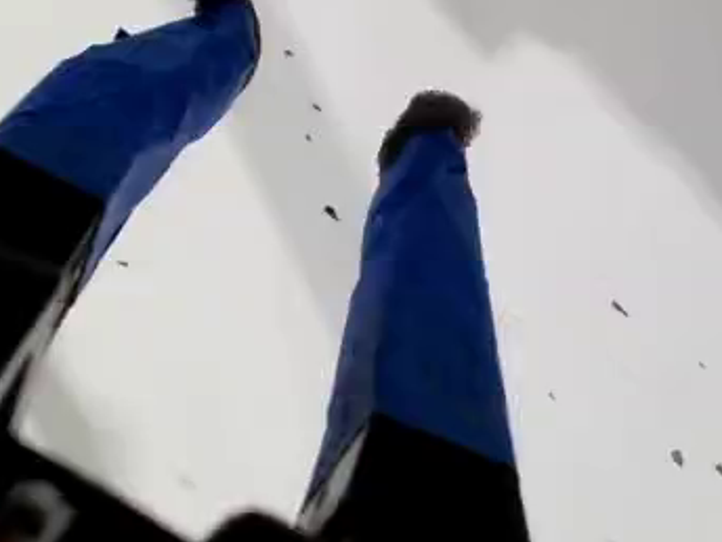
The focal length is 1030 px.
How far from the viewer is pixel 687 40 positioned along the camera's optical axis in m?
0.166

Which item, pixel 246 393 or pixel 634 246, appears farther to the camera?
pixel 246 393

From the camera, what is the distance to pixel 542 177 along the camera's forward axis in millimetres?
196

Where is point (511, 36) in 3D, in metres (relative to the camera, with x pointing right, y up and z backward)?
(0.027, 0.043, -0.185)

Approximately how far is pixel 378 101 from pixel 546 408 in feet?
0.250

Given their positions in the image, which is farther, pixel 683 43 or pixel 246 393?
pixel 246 393

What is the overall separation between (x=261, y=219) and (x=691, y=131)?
113mm

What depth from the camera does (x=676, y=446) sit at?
0.212 meters

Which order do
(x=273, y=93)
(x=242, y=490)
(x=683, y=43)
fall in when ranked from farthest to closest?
(x=242, y=490) > (x=273, y=93) > (x=683, y=43)

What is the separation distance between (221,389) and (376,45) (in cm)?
13.1

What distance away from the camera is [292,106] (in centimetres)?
22.8

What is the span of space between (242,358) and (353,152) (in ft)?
0.282

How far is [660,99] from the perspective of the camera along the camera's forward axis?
0.572 feet

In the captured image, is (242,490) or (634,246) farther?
(242,490)

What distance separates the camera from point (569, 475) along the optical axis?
0.234 meters

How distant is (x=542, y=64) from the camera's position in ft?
0.602

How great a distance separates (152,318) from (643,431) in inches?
5.84

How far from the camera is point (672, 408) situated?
0.208 m

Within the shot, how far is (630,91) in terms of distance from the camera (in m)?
0.177

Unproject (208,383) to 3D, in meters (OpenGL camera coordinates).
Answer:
(-0.044, -0.032, -0.303)

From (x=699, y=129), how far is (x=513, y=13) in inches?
1.52

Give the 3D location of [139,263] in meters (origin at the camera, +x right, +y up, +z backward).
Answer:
(-0.062, 0.002, -0.292)

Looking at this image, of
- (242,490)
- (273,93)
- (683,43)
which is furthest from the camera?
(242,490)
